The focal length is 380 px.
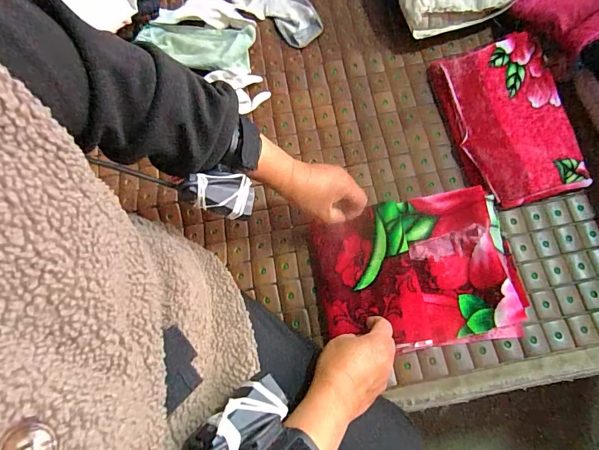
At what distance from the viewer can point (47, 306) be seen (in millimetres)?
180

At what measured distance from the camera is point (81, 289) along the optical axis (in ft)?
0.621

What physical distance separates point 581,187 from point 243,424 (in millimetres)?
507

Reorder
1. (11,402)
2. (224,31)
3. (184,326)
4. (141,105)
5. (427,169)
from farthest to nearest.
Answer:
(224,31), (427,169), (184,326), (141,105), (11,402)

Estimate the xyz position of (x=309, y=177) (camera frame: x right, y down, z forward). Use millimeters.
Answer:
(13, -54, 431)

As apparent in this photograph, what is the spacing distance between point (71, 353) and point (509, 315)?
1.473 ft

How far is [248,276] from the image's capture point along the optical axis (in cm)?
52.3

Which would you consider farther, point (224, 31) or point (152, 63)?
point (224, 31)

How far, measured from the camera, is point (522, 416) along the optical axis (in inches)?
41.48

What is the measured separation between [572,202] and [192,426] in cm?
52.8

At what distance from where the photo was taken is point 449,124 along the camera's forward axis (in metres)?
0.535

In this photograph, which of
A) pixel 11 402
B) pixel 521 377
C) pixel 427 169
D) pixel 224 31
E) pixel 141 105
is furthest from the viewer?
pixel 224 31

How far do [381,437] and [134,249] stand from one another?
319mm

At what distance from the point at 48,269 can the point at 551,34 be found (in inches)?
24.72

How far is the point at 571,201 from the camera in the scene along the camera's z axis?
49.3 cm

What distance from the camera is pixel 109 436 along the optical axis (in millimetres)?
177

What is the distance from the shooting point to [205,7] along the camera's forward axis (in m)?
0.658

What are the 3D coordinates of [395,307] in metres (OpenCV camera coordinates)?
(0.117, 0.099, 0.452)

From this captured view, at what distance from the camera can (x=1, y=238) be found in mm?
164

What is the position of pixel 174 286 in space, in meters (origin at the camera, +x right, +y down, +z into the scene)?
(-0.109, 0.055, 0.350)

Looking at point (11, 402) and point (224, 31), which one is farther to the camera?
point (224, 31)

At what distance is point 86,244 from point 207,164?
18.8 centimetres

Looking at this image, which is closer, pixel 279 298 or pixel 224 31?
pixel 279 298
